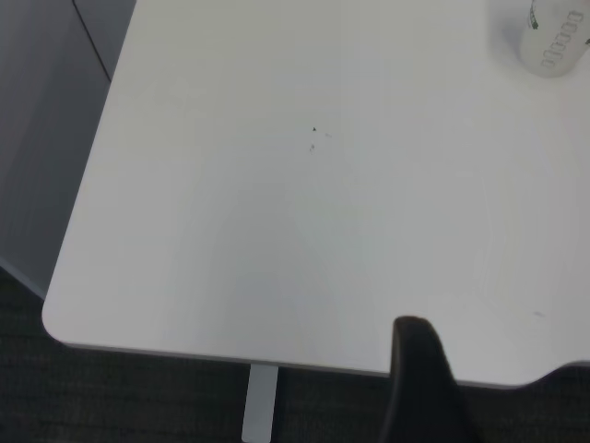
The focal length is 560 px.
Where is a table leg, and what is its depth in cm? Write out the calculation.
Pixel: (256, 428)
Edges: (246, 403), (273, 405)
Apparent size = √((273 - 246)² + (405 - 403)²) = 27 px
True size ≈ 6.4 cm
Depth = focal length · true size / apparent size = 560 · 6.4 / 27 = 132.7 cm
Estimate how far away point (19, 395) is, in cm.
140.5
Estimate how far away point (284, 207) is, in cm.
54.4
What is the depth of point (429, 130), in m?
0.576
